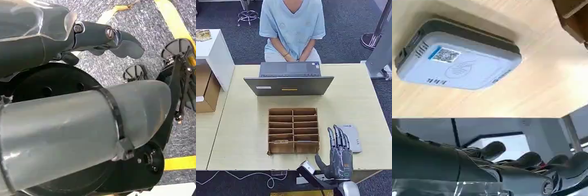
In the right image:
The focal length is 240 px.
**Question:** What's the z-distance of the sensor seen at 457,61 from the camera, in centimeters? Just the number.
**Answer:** 26.0

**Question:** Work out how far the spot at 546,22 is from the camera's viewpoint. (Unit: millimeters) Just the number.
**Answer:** 279

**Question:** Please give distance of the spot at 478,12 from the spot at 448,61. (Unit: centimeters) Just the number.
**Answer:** 5.8

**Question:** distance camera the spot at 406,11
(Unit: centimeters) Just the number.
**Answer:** 22.5

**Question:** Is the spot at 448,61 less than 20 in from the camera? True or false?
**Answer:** True.

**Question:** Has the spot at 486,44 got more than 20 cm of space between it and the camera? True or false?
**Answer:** True.

